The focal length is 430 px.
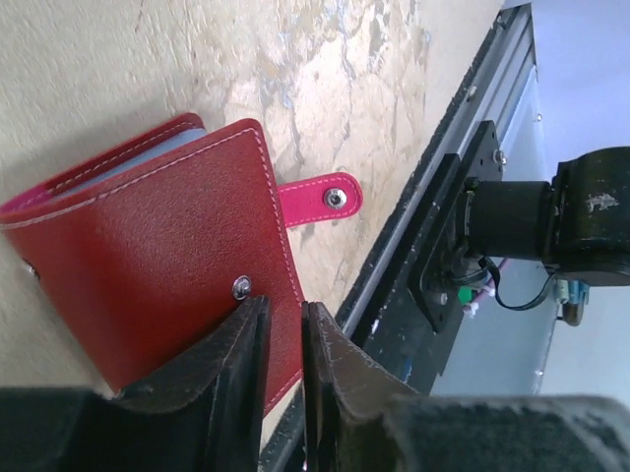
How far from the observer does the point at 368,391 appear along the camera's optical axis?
0.244ft

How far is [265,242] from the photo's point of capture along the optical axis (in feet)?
0.466

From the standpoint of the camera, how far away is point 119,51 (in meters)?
0.132

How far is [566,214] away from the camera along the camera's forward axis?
0.970 ft

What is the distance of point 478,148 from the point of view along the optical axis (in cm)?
37.0

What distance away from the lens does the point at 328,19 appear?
214mm

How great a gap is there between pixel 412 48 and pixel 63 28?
0.230 m

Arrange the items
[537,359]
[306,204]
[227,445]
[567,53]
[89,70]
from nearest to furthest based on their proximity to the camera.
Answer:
1. [227,445]
2. [89,70]
3. [306,204]
4. [567,53]
5. [537,359]

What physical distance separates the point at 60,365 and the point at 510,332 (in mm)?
545

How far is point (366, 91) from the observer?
0.249 metres

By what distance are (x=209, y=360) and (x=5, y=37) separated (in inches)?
3.92

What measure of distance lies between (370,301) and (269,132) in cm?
13.9

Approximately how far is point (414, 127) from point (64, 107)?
0.768 feet

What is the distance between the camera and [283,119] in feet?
0.638

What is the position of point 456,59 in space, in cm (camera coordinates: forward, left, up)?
(35.3, -11.7, 14.6)

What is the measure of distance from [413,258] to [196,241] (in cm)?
20.8

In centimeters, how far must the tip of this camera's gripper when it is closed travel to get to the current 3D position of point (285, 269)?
1.3

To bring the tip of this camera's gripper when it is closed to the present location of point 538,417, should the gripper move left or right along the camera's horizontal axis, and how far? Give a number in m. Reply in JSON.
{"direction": "right", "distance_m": 0.028}

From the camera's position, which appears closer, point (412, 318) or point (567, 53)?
point (412, 318)

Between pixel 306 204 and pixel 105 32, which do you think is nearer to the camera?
pixel 105 32

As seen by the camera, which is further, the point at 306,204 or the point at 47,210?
the point at 306,204

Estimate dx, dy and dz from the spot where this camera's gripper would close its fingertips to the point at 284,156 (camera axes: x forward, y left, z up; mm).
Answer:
(49, 3, 62)

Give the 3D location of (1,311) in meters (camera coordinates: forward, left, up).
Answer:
(0.112, 0.085, -0.020)

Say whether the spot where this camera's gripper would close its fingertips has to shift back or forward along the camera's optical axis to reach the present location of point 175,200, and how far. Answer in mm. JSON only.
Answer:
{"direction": "back", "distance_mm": 31}

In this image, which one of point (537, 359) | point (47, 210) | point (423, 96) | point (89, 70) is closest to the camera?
point (47, 210)

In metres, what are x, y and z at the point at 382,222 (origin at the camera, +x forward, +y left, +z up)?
(0.277, -0.044, 0.009)

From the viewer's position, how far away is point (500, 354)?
0.519m
